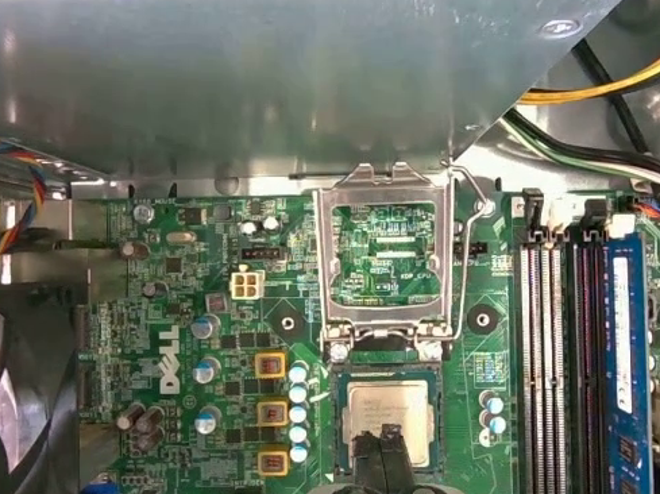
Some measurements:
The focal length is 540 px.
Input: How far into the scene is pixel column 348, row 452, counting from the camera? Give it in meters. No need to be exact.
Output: 0.20
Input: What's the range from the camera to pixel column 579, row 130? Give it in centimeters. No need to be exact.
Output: 22
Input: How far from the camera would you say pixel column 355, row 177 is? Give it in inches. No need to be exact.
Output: 7
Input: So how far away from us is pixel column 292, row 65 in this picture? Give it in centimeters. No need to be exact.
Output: 9
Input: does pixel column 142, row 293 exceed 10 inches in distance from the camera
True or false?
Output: False
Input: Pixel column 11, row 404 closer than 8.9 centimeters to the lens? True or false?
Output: False
